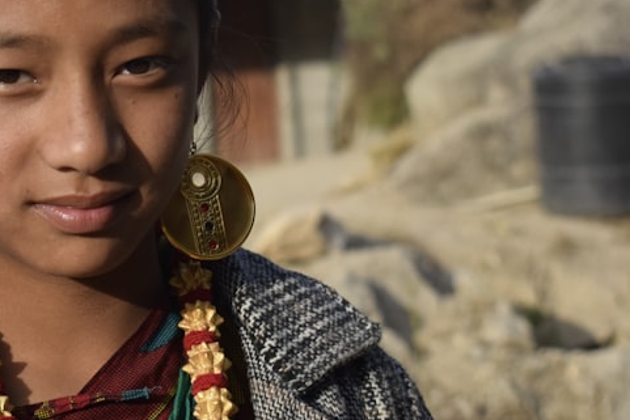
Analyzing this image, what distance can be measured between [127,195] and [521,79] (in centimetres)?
818

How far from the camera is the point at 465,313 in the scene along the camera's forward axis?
497 centimetres

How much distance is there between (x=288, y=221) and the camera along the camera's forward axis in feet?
18.7

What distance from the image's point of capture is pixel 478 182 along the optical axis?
8.54m

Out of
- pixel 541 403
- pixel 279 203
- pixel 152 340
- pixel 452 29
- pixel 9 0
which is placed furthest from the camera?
pixel 452 29

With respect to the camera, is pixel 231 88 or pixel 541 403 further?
pixel 541 403

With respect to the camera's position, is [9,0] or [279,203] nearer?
[9,0]

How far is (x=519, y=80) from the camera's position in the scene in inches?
365

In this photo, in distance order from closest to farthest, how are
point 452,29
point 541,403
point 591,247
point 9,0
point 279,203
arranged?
1. point 9,0
2. point 541,403
3. point 591,247
4. point 279,203
5. point 452,29

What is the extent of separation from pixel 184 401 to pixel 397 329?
301cm

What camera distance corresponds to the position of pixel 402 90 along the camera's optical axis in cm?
1309

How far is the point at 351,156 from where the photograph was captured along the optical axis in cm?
1278

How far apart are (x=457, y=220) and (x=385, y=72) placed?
5.62 meters

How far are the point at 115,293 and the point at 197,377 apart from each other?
0.45ft

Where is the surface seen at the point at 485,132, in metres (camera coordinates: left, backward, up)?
(-1.16, -8.70, 0.53)

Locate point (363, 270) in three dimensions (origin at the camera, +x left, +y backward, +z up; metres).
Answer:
(-0.20, -5.17, -0.25)

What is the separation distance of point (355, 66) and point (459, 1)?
4.44 feet

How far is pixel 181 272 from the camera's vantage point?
5.14 ft

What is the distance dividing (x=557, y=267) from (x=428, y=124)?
329 centimetres

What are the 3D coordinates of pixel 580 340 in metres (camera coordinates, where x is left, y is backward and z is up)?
(-1.23, -5.94, -0.61)

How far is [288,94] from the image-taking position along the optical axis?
51.6 ft

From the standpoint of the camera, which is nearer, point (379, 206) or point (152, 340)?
point (152, 340)

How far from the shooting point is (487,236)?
7473 mm
